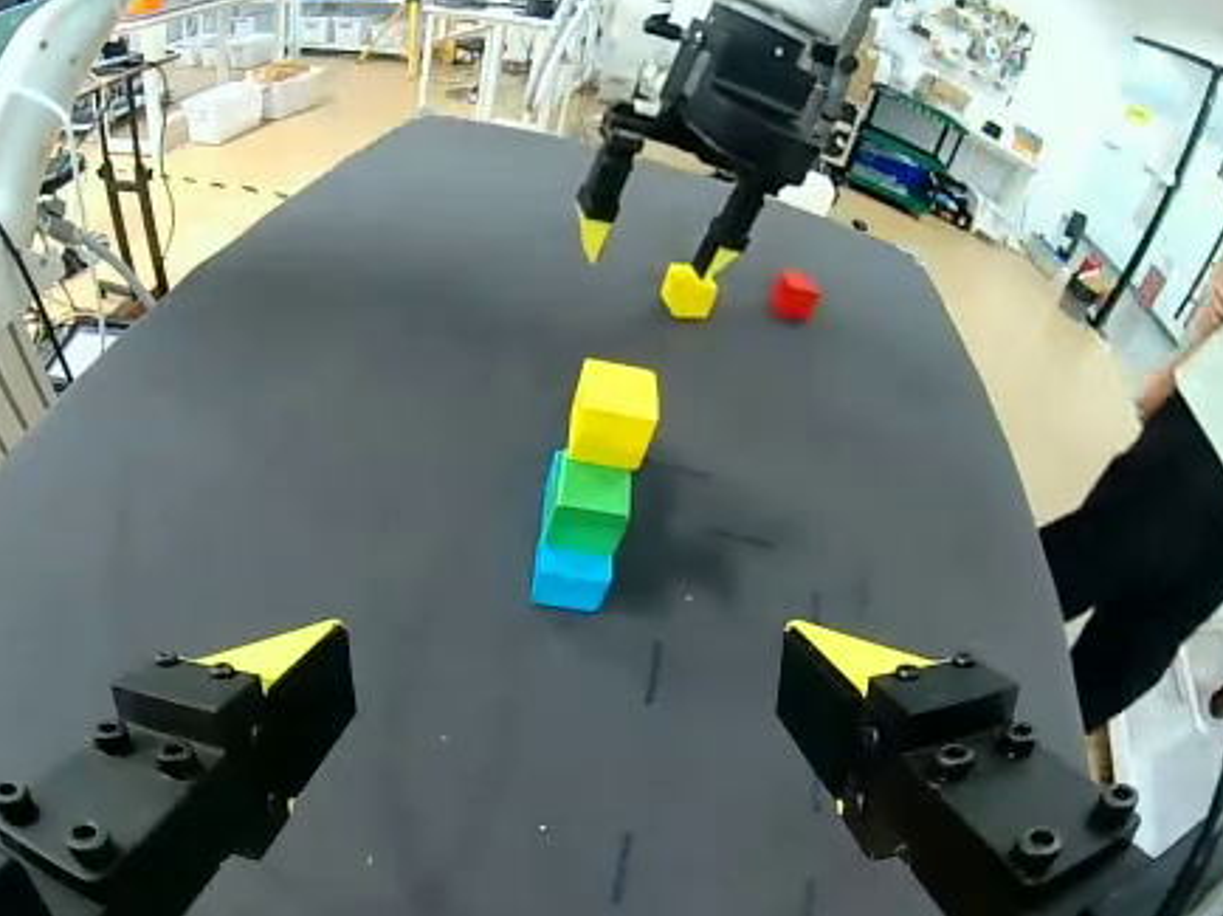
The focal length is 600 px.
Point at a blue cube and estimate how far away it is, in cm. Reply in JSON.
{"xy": [573, 582], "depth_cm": 24.5}
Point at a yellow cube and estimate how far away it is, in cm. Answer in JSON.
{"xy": [615, 398], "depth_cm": 23.0}
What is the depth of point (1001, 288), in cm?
262.9
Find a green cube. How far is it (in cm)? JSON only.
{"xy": [584, 497], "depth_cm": 23.3}
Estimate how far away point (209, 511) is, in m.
0.25
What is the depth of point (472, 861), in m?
0.17
